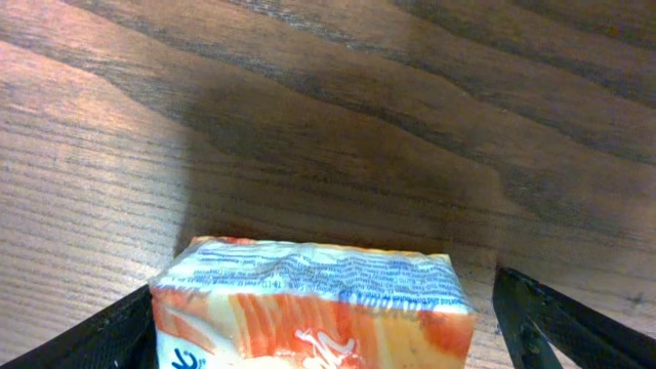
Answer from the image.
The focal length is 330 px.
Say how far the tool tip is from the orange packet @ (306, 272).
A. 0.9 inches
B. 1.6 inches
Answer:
A
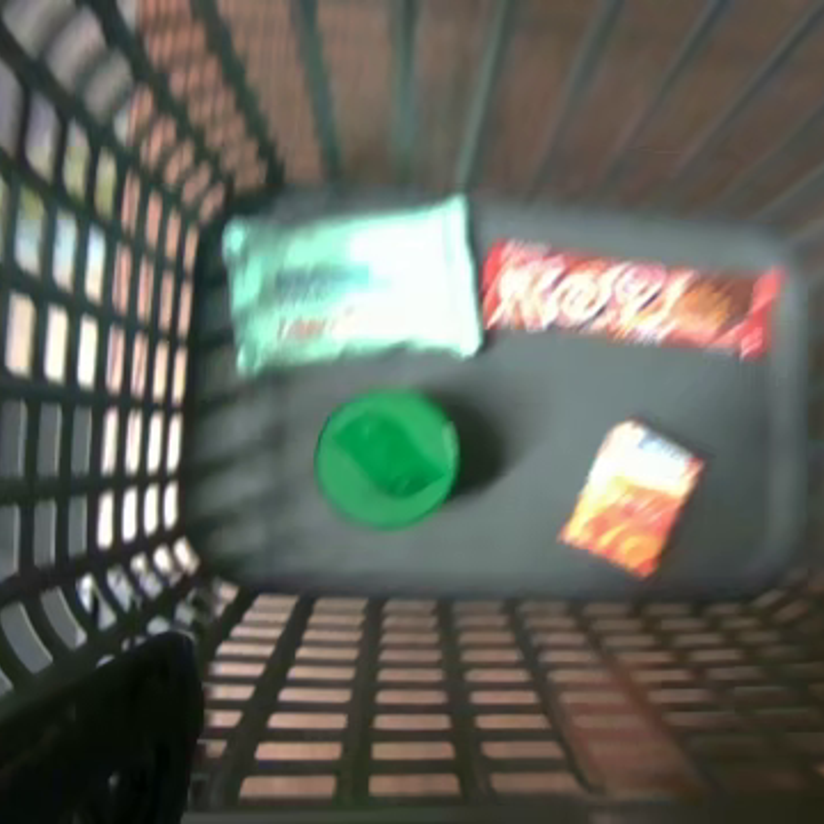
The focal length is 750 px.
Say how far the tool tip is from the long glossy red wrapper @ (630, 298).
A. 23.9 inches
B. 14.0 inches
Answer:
B
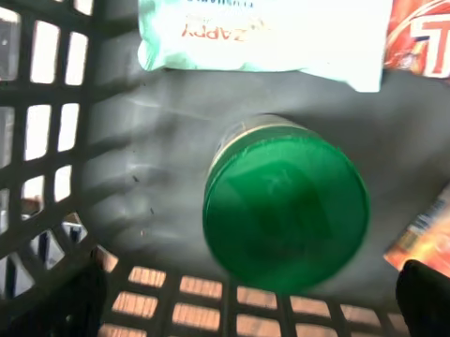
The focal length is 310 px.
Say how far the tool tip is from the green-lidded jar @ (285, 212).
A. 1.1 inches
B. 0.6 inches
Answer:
A
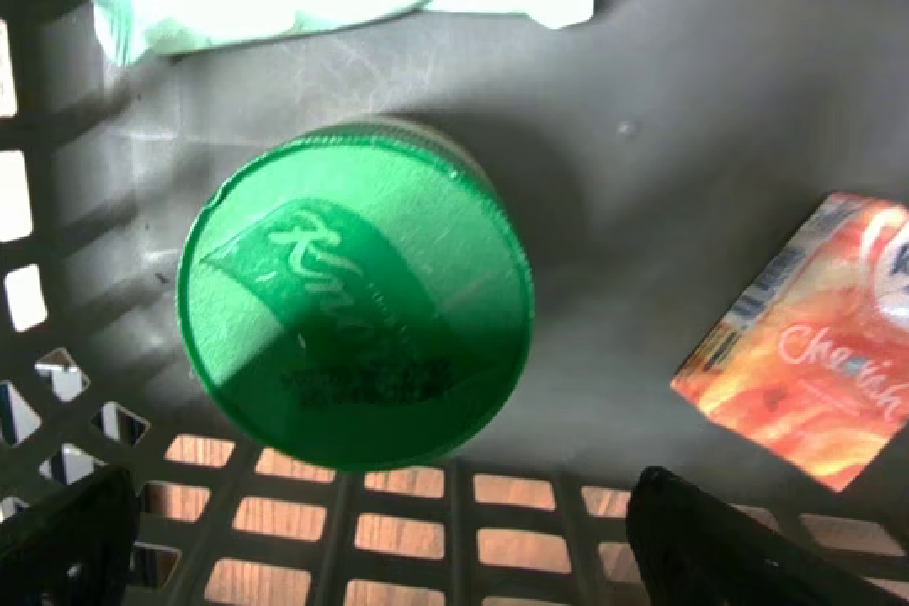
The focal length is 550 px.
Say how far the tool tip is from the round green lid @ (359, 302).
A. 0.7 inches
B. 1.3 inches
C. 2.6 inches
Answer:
B
